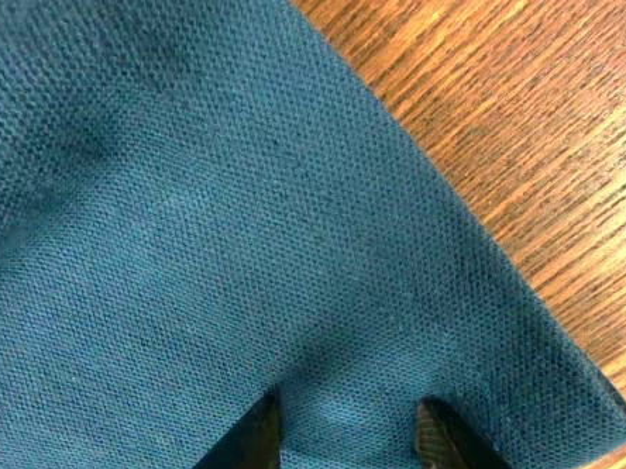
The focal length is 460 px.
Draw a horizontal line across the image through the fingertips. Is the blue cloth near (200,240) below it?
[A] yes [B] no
B
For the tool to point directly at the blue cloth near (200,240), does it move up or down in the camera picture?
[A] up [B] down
A
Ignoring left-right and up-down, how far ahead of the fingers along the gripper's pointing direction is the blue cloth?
0.9 cm.
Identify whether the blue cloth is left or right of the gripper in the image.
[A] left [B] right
A
